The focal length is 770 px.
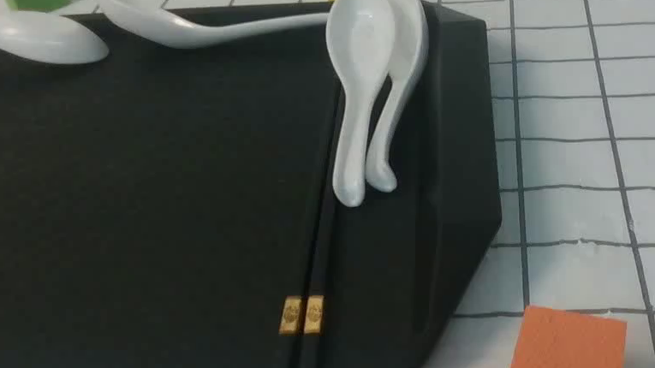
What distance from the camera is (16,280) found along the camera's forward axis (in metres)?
0.370

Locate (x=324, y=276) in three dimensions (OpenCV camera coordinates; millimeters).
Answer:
(-2, 40, 338)

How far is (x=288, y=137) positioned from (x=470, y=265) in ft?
0.516

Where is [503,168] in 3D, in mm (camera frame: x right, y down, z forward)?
(88, -8, 385)

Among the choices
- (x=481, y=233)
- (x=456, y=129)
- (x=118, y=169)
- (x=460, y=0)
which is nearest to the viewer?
(x=481, y=233)

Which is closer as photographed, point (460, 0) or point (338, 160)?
point (338, 160)

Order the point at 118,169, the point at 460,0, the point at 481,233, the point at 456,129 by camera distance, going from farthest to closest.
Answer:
the point at 460,0 > the point at 118,169 > the point at 456,129 > the point at 481,233

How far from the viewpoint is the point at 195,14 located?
0.544 meters

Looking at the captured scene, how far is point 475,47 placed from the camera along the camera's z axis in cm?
42.4

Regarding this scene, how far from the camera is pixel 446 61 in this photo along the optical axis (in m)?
0.416

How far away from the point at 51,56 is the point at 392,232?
0.891 feet

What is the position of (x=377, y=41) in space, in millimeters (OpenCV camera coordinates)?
(29, -83, 461)

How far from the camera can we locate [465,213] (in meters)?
0.320

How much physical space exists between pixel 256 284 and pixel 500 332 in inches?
4.29

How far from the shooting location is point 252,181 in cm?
40.4

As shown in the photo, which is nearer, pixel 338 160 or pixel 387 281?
pixel 387 281

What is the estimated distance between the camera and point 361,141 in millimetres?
395

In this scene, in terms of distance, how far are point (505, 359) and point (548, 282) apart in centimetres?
4.5

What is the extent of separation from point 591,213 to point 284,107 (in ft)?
0.616

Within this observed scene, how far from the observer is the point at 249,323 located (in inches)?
12.84

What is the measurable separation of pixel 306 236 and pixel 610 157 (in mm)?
157

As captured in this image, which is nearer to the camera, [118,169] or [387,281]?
[387,281]

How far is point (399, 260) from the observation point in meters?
0.341
